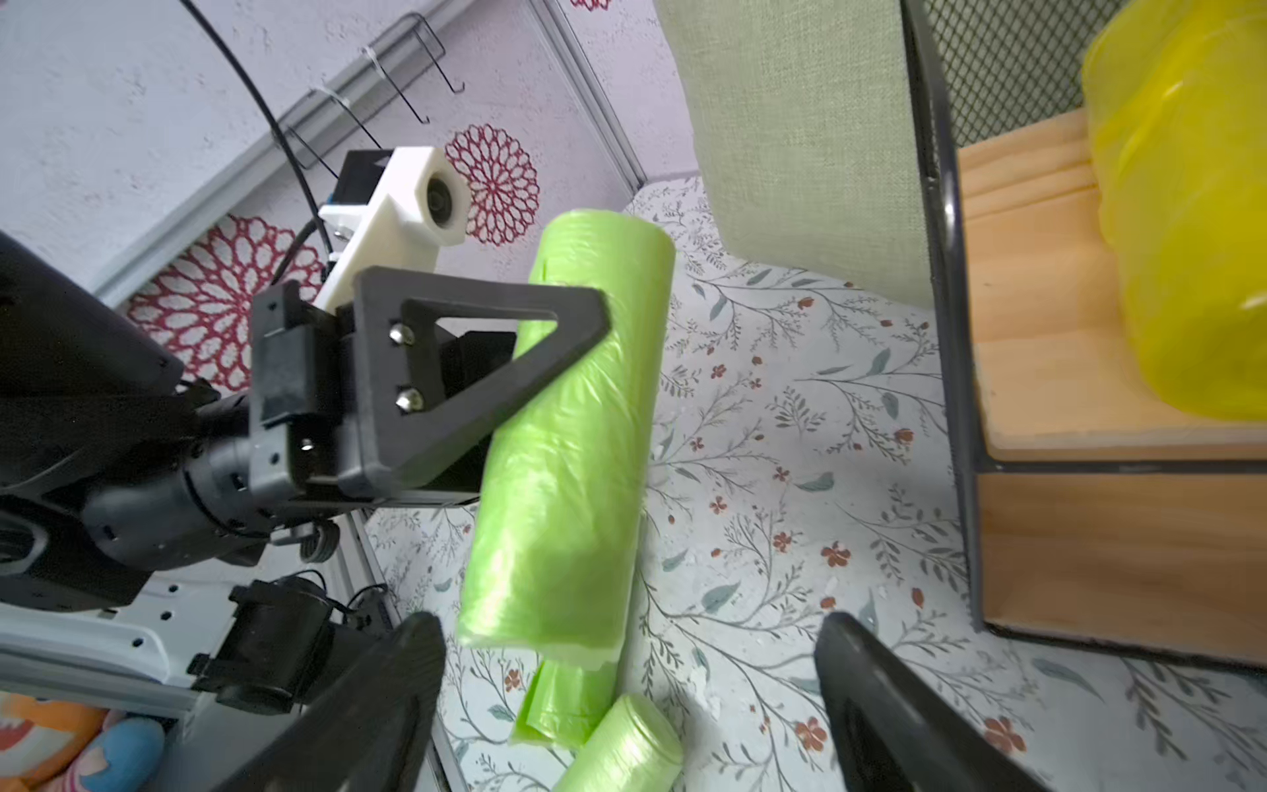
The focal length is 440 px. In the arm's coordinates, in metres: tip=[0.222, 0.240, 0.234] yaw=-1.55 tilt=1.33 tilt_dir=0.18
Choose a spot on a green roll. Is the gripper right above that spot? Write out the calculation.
Green roll: pixel (565, 468)
Where the gripper would land: (865, 791)
Error right in the picture ≈ -0.016 m
Error up in the picture ≈ 0.042 m
Picture right, in the arm's axes = (cos(yaw), sin(yaw)) = (cos(-1.55), sin(-1.55)) = (0.021, -1.000)
Picture up, in the arm's axes = (-sin(yaw), cos(yaw)) = (1.000, 0.021)
Move = error right × picture right + error up × picture up = -0.016 × (0.021, -1.000) + 0.042 × (1.000, 0.021) = (0.042, 0.017) m
Target = tip + move = (0.222, 0.240) + (0.042, 0.017) = (0.264, 0.257) m
Length of the move = √(0.042² + 0.017²) = 0.045 m
Lined up (within 0.02 m)? 0.045 ≥ 0.02, so no
